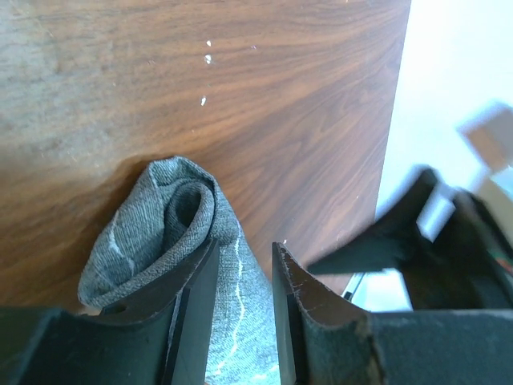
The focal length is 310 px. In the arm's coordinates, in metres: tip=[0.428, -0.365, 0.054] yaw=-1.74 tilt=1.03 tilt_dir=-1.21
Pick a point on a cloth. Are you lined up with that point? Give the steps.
Cloth: pixel (177, 208)
Spot straight below the gripper: (232, 241)
Offset right in the image ≈ -0.014 m
Offset up in the image ≈ 0.018 m
Image right, in the arm's axes = (cos(yaw), sin(yaw)) = (cos(-1.74), sin(-1.74)) = (-0.168, -0.986)
Image up, in the arm's axes = (-sin(yaw), cos(yaw)) = (0.986, -0.168)
Move = offset right · image right + offset up · image up = -0.014 · (-0.168, -0.986) + 0.018 · (0.986, -0.168) = (0.020, 0.011) m
Goal = tip + move = (0.428, -0.365) + (0.020, 0.011) = (0.448, -0.354) m
Distance to move = √(0.020² + 0.011²) = 0.023 m
Lined up (within 0.02 m)? 0.023 ≥ 0.02, so no
